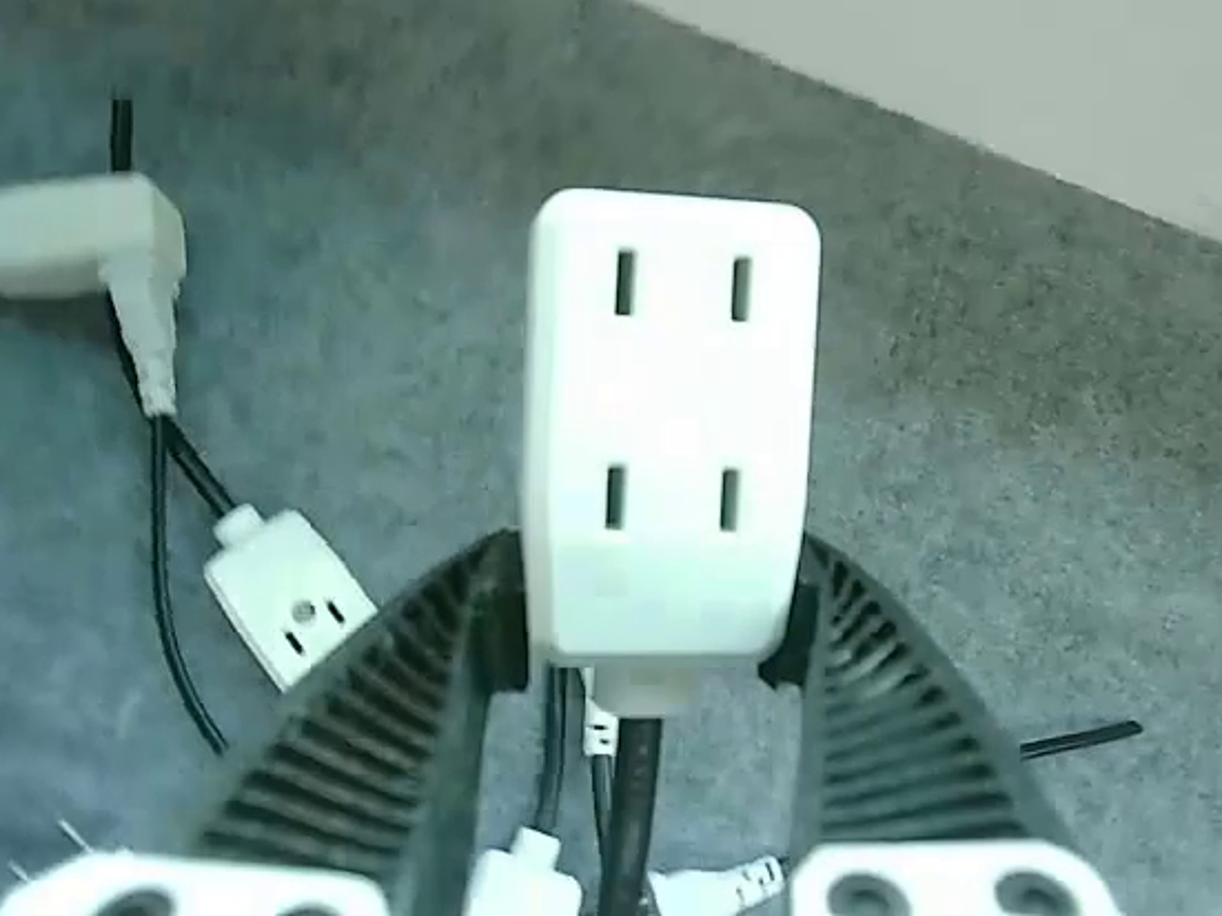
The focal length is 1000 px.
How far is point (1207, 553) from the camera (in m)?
0.340
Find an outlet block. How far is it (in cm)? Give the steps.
Pixel: (673, 409)
Edge pixels: (659, 656), (676, 195)
Size in pixels = sqrt((676 - 659)^2 + (656 - 195)^2) = 461 px
Physical size ≈ 5.2 cm
Depth = focal length * physical size / size in pixels = 1000 * 5.2 / 461 = 11.3 cm
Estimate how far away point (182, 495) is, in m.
0.272
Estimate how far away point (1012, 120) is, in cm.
36.2
